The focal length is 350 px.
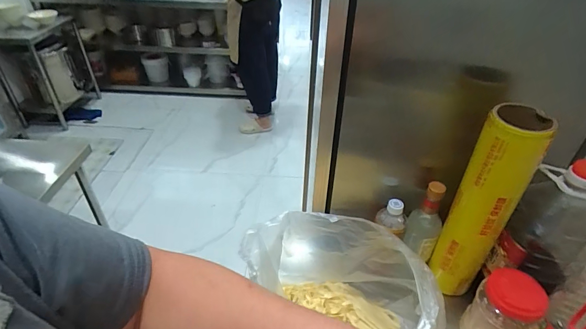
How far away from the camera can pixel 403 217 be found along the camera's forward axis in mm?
753

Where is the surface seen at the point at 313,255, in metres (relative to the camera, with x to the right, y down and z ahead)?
(0.035, 0.159, 0.618)

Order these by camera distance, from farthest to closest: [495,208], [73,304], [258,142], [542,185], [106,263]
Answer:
[258,142] → [542,185] → [495,208] → [106,263] → [73,304]

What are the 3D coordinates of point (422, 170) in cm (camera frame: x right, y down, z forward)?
(28.1, 1.3, 76.8)

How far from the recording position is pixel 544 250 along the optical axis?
2.025ft

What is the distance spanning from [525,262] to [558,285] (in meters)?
0.061

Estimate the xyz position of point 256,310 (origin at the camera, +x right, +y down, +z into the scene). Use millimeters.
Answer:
(-32, 127, 307)

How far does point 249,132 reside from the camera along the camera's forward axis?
265.6 cm

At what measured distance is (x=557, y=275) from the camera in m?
0.612

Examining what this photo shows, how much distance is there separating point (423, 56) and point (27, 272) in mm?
1221

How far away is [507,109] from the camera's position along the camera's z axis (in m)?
0.556

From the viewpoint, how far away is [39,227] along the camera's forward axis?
0.253 meters

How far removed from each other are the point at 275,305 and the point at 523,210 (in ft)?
1.962

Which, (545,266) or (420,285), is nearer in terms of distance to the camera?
(420,285)

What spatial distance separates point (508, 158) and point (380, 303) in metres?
0.391

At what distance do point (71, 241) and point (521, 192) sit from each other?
606mm

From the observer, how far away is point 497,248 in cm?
68.0

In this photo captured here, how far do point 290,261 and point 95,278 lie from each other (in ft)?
1.345

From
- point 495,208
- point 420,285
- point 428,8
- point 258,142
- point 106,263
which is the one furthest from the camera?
point 258,142

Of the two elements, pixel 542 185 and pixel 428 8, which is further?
pixel 428 8

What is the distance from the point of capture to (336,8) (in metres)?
0.507

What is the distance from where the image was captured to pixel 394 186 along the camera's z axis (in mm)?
763

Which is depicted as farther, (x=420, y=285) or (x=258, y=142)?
(x=258, y=142)
